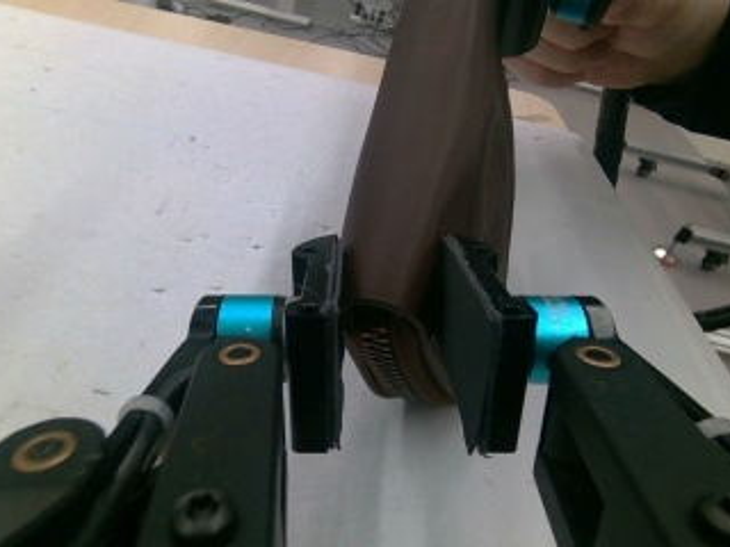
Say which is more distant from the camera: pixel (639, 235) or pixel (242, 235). Pixel (639, 235)
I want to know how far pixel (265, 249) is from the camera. 7.7 in
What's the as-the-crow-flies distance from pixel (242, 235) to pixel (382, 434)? 3.9 in
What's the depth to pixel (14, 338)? 5.6 in
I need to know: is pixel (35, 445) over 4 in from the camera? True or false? False
